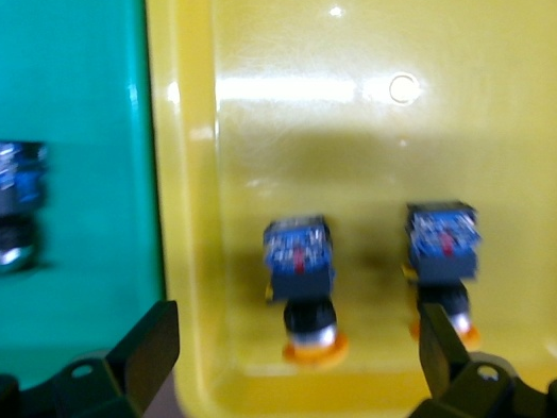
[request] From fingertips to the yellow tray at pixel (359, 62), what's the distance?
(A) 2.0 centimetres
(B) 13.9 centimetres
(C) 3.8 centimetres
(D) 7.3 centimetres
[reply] B
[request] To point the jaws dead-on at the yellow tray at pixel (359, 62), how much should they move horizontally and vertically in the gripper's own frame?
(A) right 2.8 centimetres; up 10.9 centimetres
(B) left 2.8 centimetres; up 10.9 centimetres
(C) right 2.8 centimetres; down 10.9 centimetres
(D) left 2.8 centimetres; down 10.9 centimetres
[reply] A
